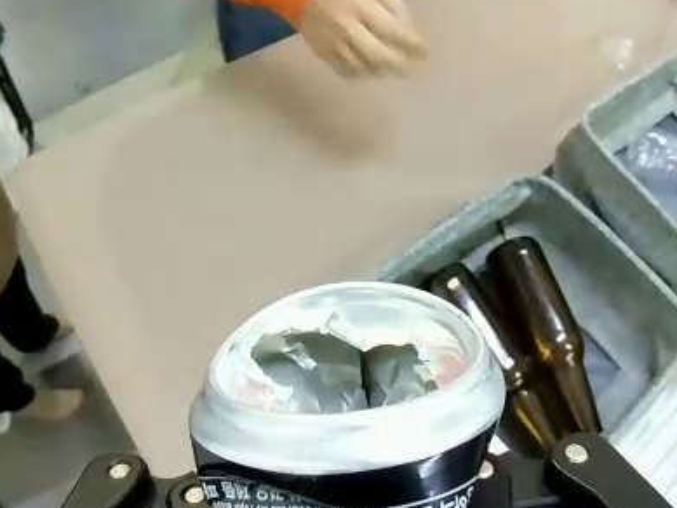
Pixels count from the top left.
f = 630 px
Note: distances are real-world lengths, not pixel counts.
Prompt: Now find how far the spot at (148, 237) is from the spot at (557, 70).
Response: 54.6 cm

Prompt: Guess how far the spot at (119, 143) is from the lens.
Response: 65.7 cm

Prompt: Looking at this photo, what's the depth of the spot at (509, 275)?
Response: 53.6 cm

